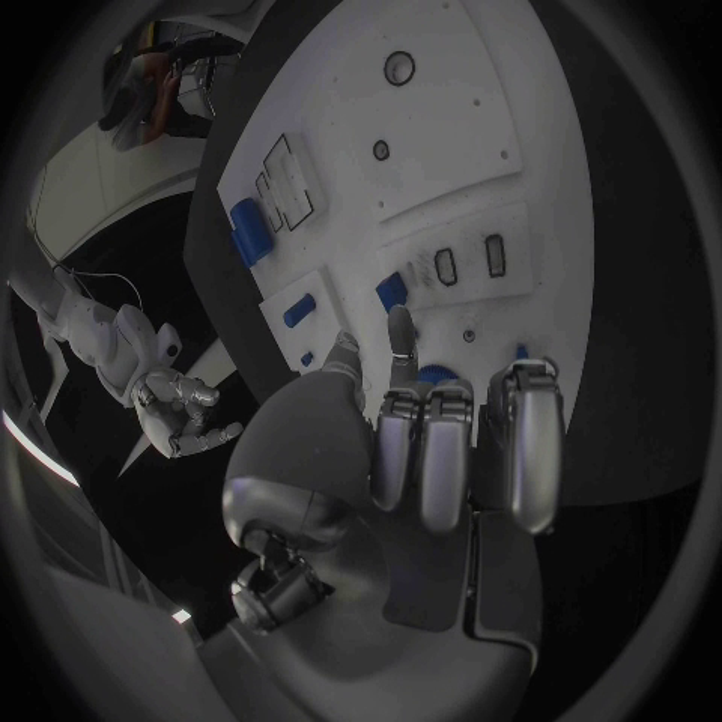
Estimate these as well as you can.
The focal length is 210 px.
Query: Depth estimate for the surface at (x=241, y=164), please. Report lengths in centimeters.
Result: The camera is 18.7 cm from the surface at (x=241, y=164).
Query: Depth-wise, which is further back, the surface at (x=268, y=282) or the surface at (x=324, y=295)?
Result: The surface at (x=268, y=282), I'd say.
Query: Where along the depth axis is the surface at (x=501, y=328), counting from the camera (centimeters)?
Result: Its depth is about 14.7 cm.
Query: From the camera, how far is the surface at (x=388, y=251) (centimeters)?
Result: Roughly 16.0 cm.
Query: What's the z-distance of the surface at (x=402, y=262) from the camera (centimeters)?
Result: Maybe 15.9 cm.
